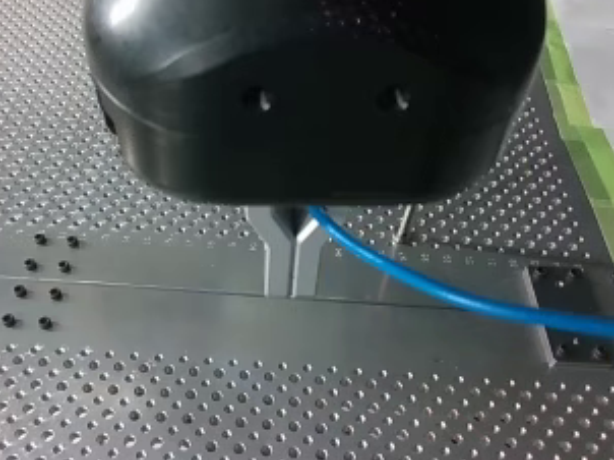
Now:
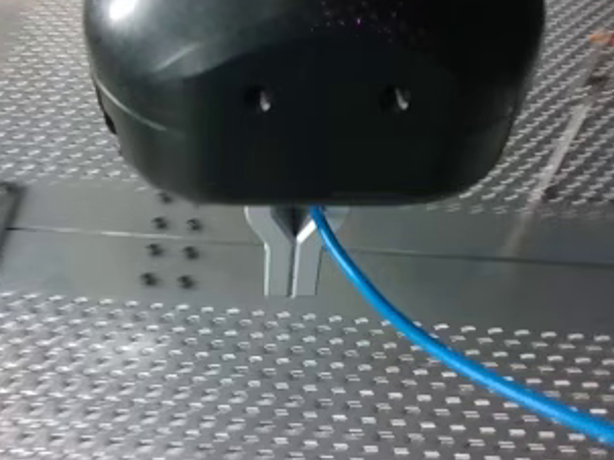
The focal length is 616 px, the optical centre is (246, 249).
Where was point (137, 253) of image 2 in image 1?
[3, 295]
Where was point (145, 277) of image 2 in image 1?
[4, 319]
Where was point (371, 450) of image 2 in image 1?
out of view
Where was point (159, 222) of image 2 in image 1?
[28, 265]
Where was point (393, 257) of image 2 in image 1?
[252, 301]
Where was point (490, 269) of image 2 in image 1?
[344, 313]
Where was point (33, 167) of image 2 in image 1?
out of view
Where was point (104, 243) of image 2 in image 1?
out of view
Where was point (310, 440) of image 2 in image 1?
out of view
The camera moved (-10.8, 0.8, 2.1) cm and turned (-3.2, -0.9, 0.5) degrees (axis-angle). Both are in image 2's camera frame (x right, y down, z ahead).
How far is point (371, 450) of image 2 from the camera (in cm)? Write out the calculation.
Same point in image 1: out of view, so can't triangulate
Estimated depth ≈ 41.7 cm
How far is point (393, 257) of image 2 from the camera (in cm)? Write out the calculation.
Same point in image 1: (252, 301)
Lens distortion: small
Corrected for the turn = (252, 301) rotated by (3.2, 0.9, -0.5) degrees = (262, 266)
Shift in x = 262 - 393 = -131 px
Pixels from centre = 262 - 246 = 16 px
Depth = (focal length · move right - pixels from centre · move ahead) / shift = (616 · (-10.8) - 16 · 2.1) / (-131) = (-6652.8 - 33.6) / (-131) = -6686.4 / (-131) = 51.0 cm
